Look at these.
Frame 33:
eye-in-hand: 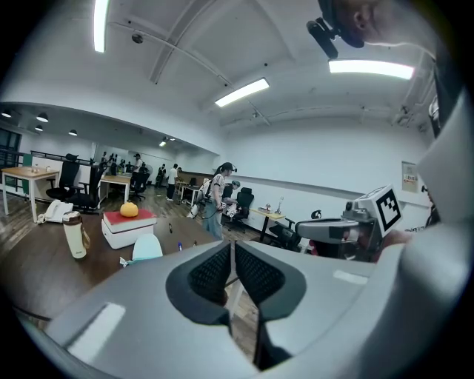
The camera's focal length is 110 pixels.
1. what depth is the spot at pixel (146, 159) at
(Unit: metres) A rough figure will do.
Approx. 4.8 m
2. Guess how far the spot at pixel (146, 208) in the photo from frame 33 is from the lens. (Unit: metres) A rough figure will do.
Approx. 2.7 m
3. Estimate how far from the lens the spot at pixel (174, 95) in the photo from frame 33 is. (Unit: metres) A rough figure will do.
Approx. 2.4 m
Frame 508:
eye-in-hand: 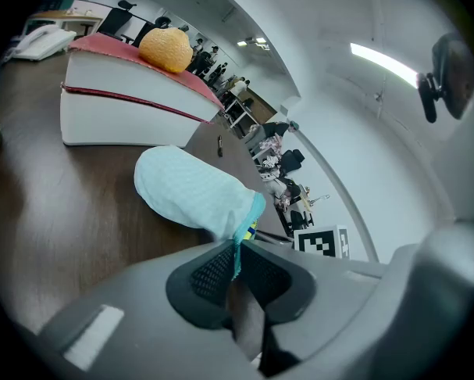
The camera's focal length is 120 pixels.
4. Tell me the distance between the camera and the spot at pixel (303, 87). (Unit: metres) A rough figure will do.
Approx. 2.1 m
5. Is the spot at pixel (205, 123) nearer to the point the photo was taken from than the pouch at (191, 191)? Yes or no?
No
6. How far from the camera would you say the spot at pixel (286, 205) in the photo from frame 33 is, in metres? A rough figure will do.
Approx. 2.4 m
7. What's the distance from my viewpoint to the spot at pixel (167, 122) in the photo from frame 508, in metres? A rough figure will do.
Approx. 0.2 m
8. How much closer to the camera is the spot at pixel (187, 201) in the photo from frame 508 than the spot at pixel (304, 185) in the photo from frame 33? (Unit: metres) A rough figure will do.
2.1 m
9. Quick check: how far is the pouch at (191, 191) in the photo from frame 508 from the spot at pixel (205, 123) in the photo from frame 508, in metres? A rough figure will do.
Approx. 0.4 m
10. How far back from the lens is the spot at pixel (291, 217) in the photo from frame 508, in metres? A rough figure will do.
Approx. 1.8 m
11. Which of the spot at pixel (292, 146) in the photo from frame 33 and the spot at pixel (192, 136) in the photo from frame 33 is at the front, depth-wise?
The spot at pixel (292, 146) in the photo from frame 33
